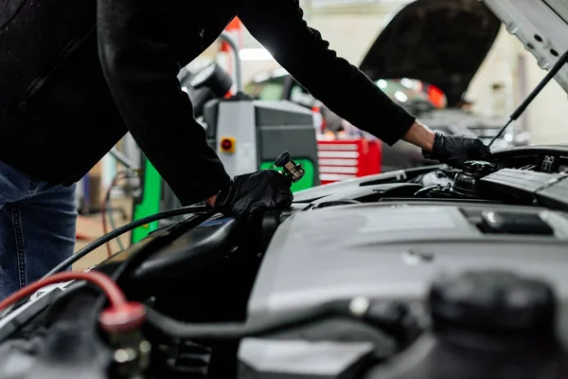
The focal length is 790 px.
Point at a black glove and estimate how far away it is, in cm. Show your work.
Location: (255, 193)
Endpoints: (215, 202), (291, 185)
Size in pixels = sqrt((291 - 215)**2 + (202 - 185)**2) = 78 px
Physical size ~ 12.6 cm
Distance = focal length * physical size / size in pixels = 790 * 12.6 / 78 = 127.6 cm
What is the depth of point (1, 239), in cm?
146.4
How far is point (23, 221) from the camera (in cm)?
146.2
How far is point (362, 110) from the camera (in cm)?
150.3
